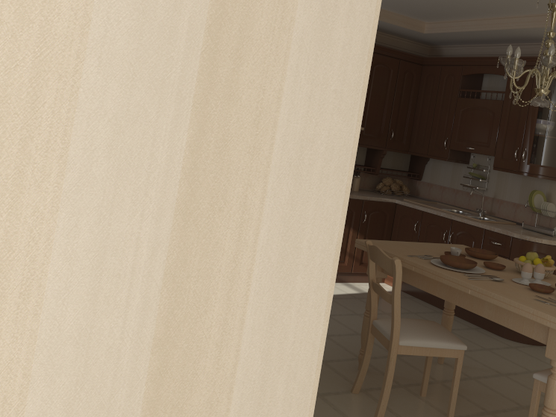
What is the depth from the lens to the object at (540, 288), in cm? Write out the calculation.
Edges: (528, 286), (554, 290)
Physical size across the line of sight ≈ 13.1 cm
Apparent size = √((554 - 528)² + (290 - 286)²) = 26 px
Focal length ≈ 660 px
Depth = focal length · physical size / apparent size = 660 · 13.1 / 26 = 332.5 cm
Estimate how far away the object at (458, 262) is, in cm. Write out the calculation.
Edges: (440, 259), (477, 264)
Physical size across the line of sight ≈ 20.1 cm
Apparent size = √((477 - 440)² + (264 - 259)²) = 37 px
Depth = focal length · physical size / apparent size = 660 · 20.1 / 37 = 358.5 cm
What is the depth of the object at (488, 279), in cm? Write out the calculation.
Edges: (468, 279), (503, 279)
Physical size across the line of sight ≈ 18.0 cm
Apparent size = 503 - 468 = 35 px
Depth = focal length · physical size / apparent size = 660 · 18.0 / 35 = 339.4 cm
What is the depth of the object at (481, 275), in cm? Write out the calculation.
Edges: (464, 274), (498, 276)
Physical size across the line of sight ≈ 17.7 cm
Apparent size = √((498 - 464)² + (276 - 274)²) = 34 px
Depth = focal length · physical size / apparent size = 660 · 17.7 / 34 = 343.6 cm
